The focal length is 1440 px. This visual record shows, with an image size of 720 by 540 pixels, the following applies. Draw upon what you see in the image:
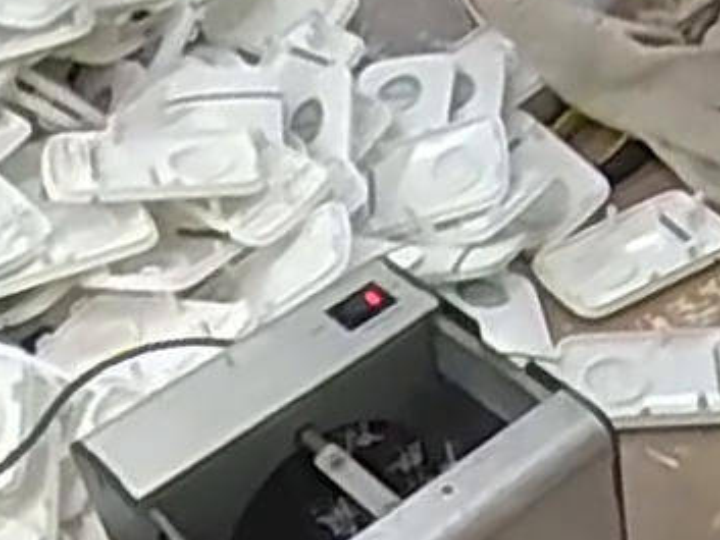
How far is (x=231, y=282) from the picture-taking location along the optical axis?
691 millimetres

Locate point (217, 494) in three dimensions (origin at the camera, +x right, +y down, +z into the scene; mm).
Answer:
(-45, 71, 462)

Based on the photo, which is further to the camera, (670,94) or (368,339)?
(670,94)

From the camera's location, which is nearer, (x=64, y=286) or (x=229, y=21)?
(x=64, y=286)

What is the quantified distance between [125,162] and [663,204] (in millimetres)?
268

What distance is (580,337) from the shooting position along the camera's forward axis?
670 mm

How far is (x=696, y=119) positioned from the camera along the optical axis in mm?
739

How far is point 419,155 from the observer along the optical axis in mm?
771

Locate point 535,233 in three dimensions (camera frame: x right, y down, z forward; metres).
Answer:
(0.089, -0.019, 0.733)

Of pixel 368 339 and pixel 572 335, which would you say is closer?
pixel 368 339

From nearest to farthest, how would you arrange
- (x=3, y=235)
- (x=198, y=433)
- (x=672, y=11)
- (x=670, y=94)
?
(x=198, y=433), (x=3, y=235), (x=670, y=94), (x=672, y=11)

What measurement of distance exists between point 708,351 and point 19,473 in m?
0.303

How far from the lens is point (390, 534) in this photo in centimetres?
41.5

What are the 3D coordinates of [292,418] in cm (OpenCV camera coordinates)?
(-2.2, 4.9, 47.3)

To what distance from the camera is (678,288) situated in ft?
2.287

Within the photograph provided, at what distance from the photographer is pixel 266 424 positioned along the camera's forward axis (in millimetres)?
466

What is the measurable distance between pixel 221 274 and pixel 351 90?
132 millimetres

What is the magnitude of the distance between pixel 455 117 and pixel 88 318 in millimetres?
233

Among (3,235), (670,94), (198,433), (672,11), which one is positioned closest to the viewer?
(198,433)

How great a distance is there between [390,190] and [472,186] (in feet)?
0.185

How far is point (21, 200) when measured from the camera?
67.2cm

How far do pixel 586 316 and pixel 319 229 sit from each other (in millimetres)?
135

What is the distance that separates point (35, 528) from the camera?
0.579 metres
